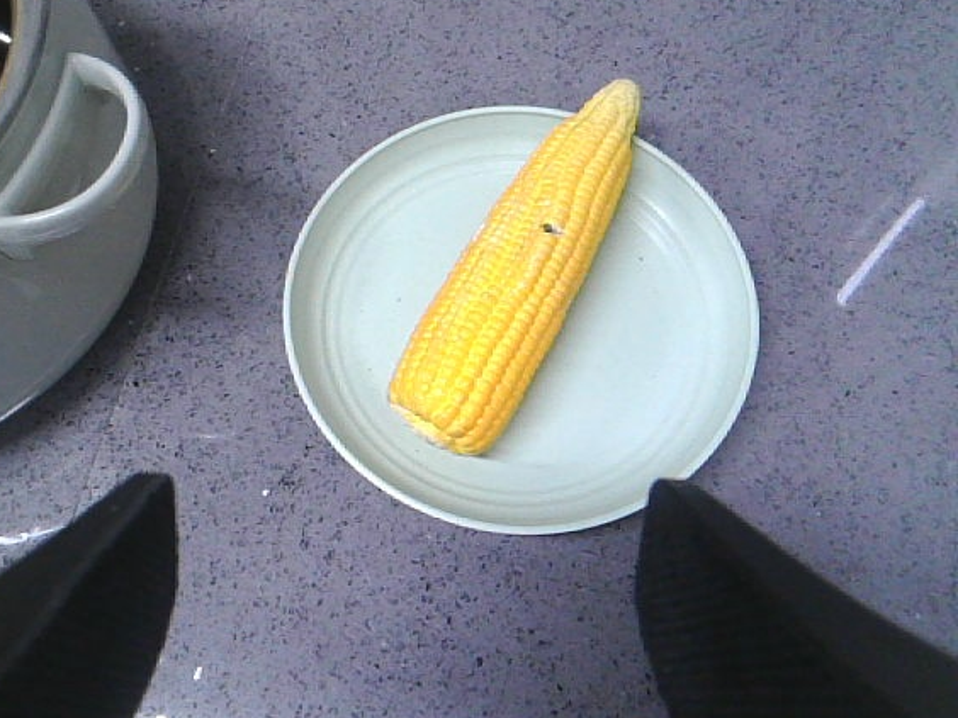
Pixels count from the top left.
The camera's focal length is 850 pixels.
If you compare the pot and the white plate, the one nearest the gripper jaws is the pot.
